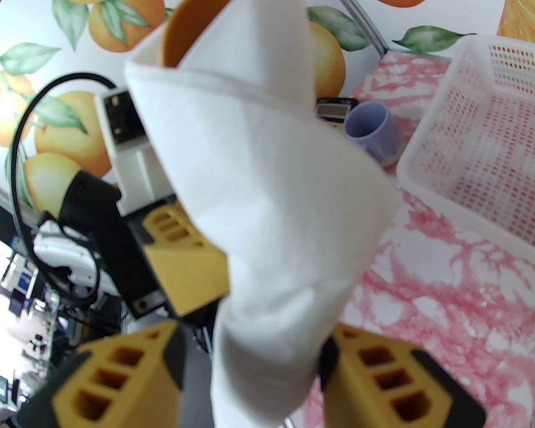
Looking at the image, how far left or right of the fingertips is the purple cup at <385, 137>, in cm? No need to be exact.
right: 21 centimetres
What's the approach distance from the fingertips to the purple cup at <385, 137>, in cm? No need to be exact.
34 centimetres
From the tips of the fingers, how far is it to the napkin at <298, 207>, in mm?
56 millimetres
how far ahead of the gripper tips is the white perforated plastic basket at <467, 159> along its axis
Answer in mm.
263 millimetres
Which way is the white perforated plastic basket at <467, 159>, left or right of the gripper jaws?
right
